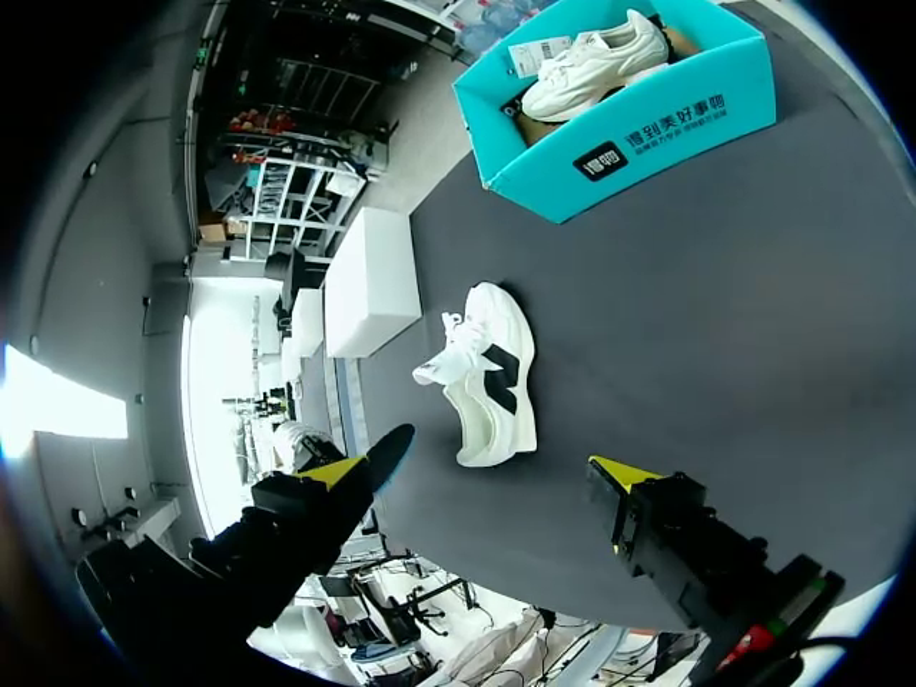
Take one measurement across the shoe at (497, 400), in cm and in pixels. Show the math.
Real size ≈ 24.9 cm
Edge pixels: (451, 314), (525, 452)
Size in pixels = √((525 - 451)² + (452 - 314)²) = 157 px
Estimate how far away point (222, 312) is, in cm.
335.2
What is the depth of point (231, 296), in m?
3.468
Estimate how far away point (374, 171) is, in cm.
279.5
